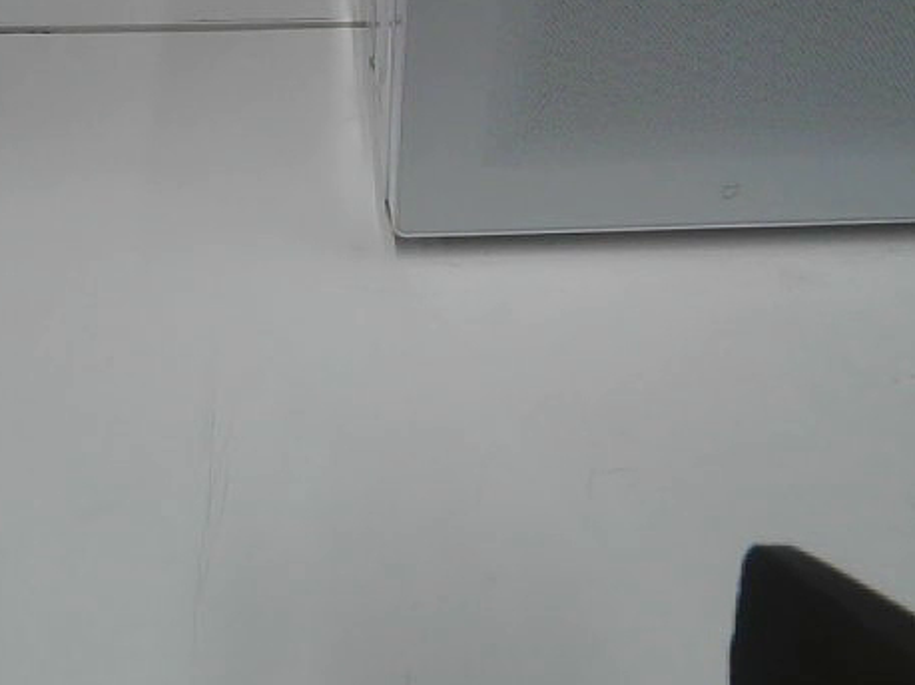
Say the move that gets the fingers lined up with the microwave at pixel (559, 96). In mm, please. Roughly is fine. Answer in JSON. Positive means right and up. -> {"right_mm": 108, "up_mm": 37}
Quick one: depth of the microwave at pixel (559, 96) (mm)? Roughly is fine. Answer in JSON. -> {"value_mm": 483}
